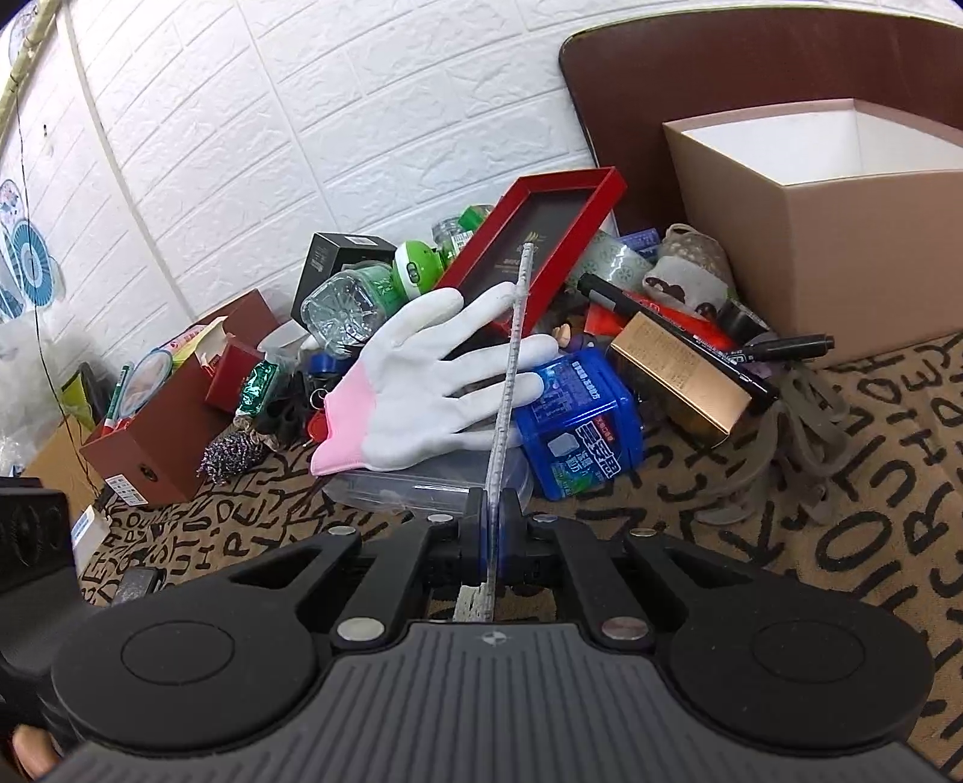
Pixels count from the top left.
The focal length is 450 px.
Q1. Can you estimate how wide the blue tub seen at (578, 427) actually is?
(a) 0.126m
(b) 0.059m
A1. (b)

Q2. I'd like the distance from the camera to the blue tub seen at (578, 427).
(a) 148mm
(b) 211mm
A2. (b)

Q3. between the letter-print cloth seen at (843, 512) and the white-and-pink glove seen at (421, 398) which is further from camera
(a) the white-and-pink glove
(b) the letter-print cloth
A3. (a)

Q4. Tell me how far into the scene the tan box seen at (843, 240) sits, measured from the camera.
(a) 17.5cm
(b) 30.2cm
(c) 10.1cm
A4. (a)

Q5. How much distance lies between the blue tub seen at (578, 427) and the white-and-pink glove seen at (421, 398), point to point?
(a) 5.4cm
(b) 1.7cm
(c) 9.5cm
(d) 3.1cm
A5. (c)

